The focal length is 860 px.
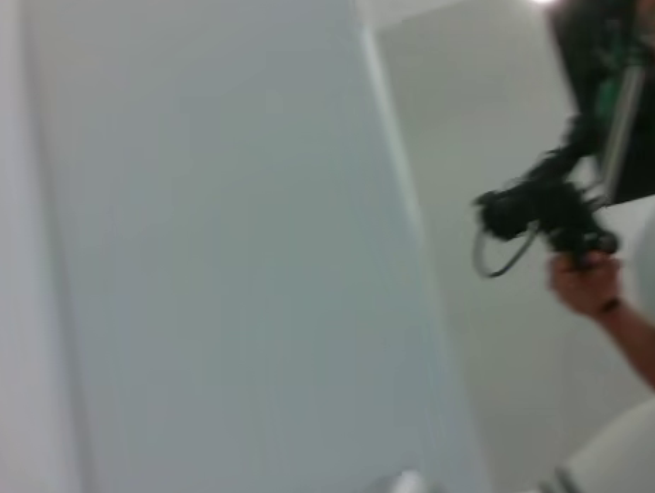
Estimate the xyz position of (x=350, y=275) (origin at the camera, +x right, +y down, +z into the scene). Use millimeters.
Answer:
(23, 30, 874)

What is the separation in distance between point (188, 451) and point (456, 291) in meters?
0.998

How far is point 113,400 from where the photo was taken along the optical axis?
88.4 cm

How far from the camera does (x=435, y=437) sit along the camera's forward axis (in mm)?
830

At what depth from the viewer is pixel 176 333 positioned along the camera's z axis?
889 millimetres

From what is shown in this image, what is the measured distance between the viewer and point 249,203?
0.900m

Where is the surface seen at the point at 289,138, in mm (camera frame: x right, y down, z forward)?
(-40, -113, 905)

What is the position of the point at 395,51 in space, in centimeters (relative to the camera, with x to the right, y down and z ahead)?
(14.8, -42.7, 191.8)

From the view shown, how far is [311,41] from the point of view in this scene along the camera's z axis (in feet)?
3.017

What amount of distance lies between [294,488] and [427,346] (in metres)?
0.191

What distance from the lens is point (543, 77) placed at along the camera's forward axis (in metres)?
1.878

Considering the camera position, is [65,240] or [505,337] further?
[505,337]

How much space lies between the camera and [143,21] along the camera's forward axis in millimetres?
946

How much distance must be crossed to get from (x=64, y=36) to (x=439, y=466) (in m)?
0.604

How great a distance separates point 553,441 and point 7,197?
119.7 centimetres

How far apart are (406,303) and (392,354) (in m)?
0.053

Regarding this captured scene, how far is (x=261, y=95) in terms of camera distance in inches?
36.04

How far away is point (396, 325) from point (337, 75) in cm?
26.9

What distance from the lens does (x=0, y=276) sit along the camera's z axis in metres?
0.791

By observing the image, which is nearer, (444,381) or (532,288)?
(444,381)

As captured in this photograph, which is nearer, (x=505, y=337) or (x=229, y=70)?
(x=229, y=70)
